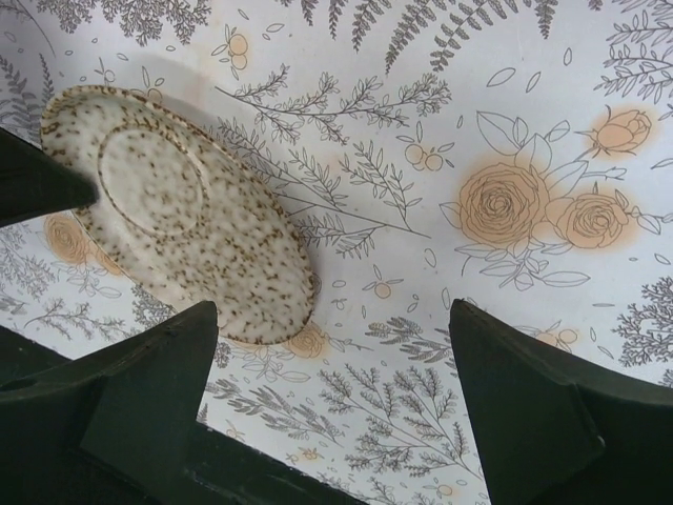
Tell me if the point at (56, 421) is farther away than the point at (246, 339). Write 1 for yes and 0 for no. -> 0
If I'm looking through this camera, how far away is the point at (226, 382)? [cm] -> The point at (226, 382) sits about 29.7 cm away.
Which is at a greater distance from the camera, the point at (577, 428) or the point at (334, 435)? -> That would be the point at (334, 435).
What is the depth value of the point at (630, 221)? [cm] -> Around 18.4 cm.
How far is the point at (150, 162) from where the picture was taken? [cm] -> Somewhere near 21.8 cm.
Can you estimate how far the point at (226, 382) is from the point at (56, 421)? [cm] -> It's about 24.5 cm.
